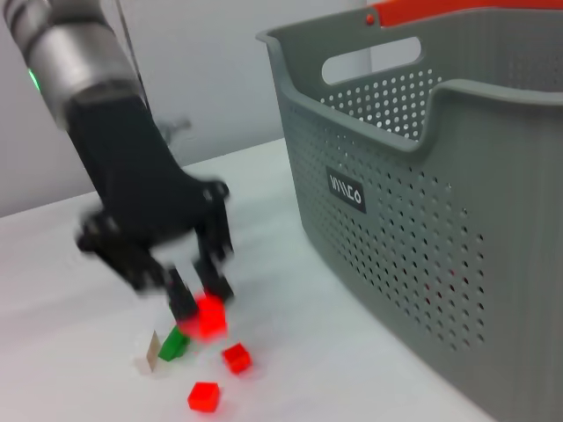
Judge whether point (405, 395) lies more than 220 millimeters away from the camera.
Yes.
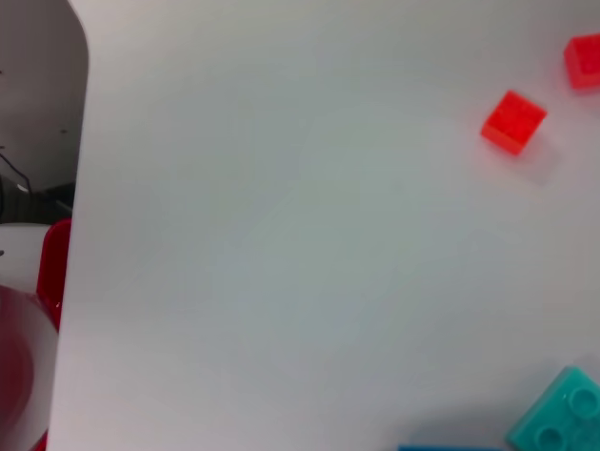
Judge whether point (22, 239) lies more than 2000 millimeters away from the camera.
No.
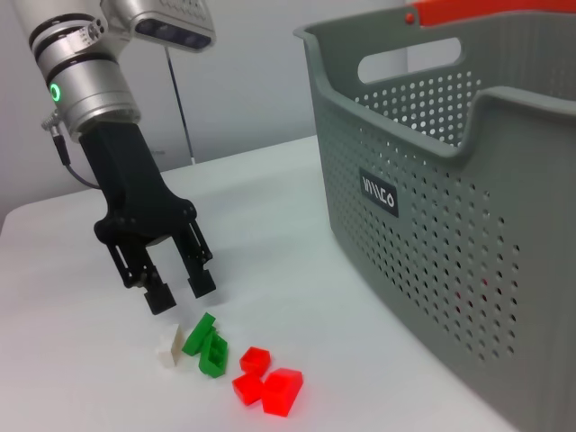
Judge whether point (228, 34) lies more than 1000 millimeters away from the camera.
No.
